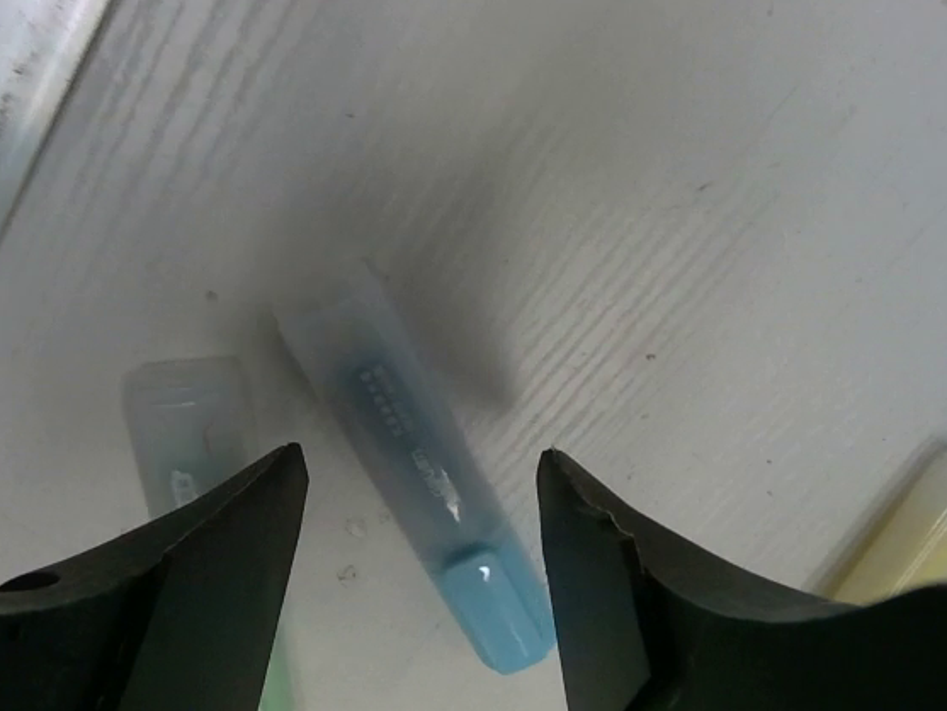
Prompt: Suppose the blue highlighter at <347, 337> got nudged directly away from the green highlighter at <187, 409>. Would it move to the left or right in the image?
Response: Right.

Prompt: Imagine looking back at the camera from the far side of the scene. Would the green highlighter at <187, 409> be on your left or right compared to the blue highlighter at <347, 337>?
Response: Right.

